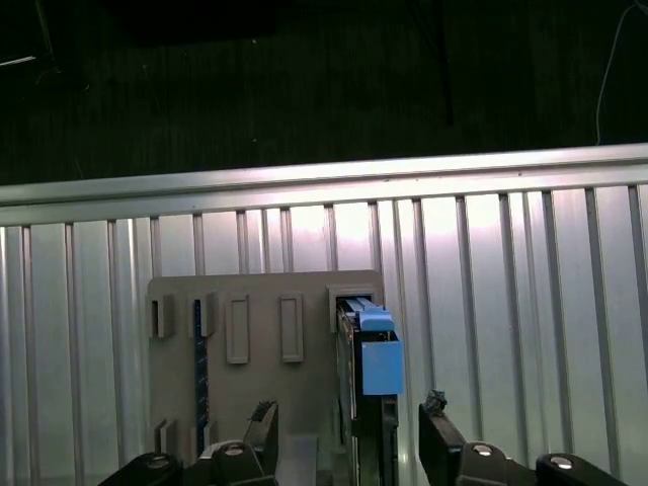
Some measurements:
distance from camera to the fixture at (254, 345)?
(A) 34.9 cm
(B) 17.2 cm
A
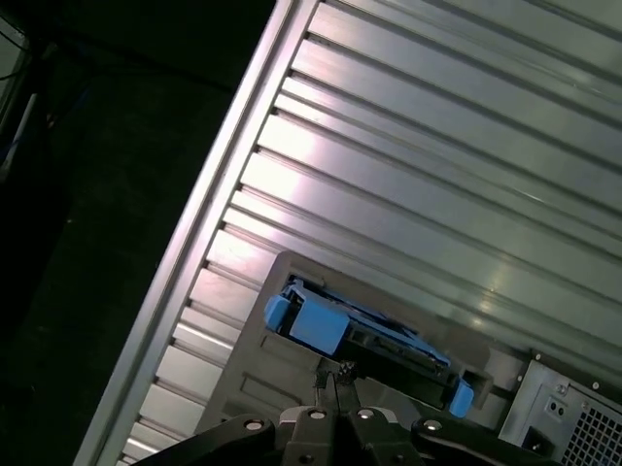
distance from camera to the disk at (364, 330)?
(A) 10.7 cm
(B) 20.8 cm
B
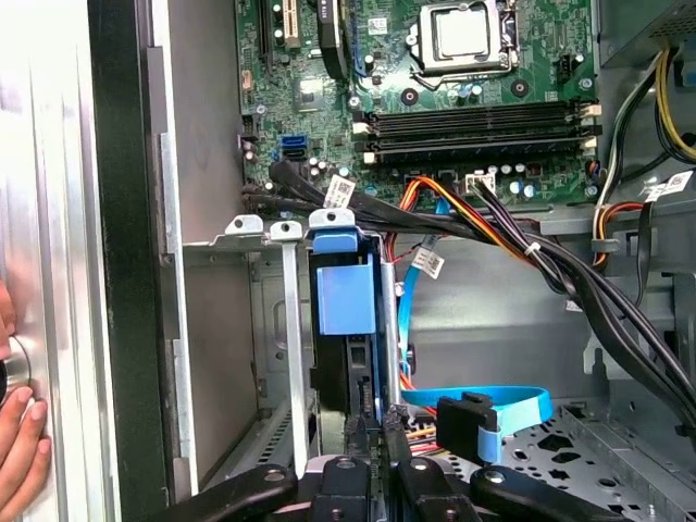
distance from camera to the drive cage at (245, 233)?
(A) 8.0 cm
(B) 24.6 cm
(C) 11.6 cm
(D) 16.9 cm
D
